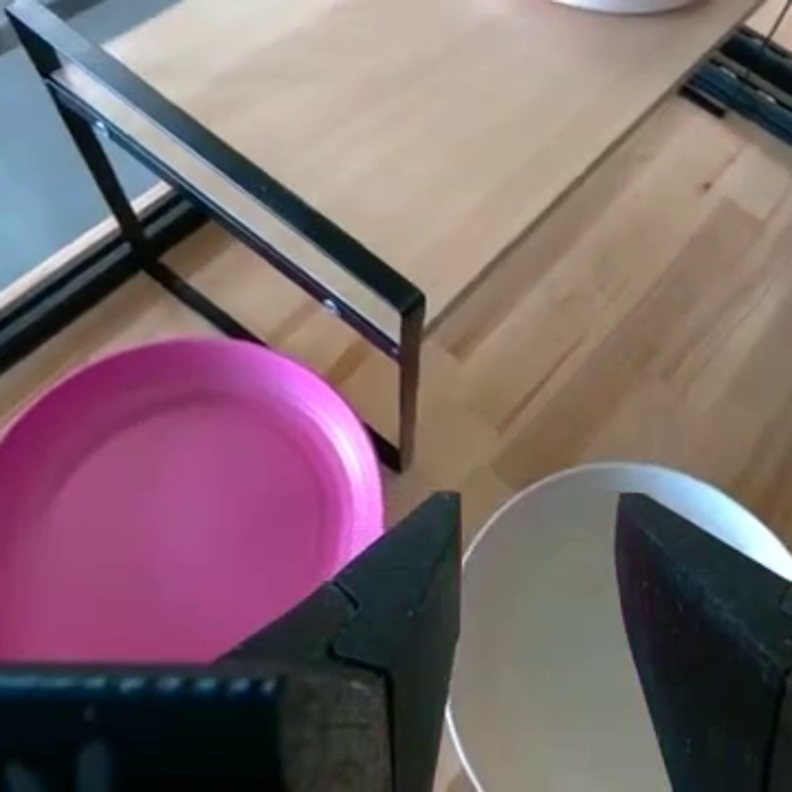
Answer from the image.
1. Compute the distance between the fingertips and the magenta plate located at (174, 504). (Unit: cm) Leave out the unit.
31.1
